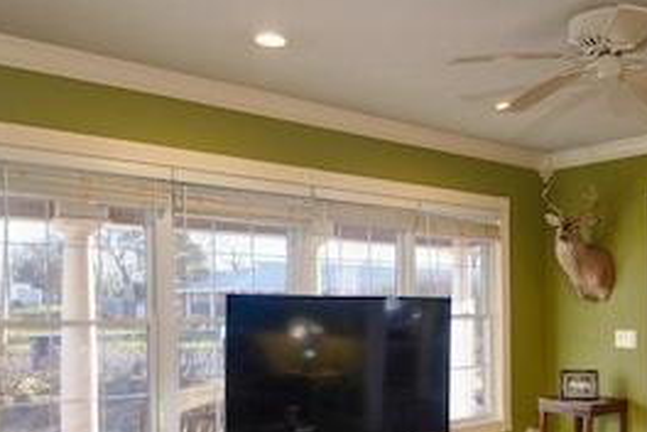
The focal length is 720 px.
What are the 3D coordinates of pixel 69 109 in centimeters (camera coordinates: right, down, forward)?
(-118, -49, 389)

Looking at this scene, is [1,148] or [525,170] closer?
[1,148]

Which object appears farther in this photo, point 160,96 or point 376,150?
point 376,150

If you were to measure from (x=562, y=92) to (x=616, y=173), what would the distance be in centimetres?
158

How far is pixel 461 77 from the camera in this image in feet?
12.7

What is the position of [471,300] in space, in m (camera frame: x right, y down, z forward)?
(1.13, 0.64, 5.36)

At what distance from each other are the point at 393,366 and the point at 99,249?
5.61 feet

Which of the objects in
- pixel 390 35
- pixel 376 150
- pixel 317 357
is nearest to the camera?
pixel 390 35

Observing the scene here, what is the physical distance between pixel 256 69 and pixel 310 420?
1.88 metres

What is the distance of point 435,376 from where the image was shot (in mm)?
4429

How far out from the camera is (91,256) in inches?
154

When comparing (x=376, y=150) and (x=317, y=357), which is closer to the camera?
(x=317, y=357)

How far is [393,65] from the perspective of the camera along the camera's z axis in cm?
377

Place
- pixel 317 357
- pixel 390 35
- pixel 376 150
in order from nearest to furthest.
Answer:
pixel 390 35
pixel 317 357
pixel 376 150

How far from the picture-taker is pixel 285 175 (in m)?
4.45

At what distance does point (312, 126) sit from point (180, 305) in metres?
1.35

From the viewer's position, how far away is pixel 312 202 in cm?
458

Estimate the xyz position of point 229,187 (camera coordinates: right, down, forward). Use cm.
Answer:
(-50, -14, 428)

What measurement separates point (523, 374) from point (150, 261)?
9.79ft

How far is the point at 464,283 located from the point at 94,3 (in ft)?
10.3

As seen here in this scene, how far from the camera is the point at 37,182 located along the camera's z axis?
3790 mm

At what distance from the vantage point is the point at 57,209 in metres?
3.84

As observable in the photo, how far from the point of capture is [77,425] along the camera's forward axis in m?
3.78
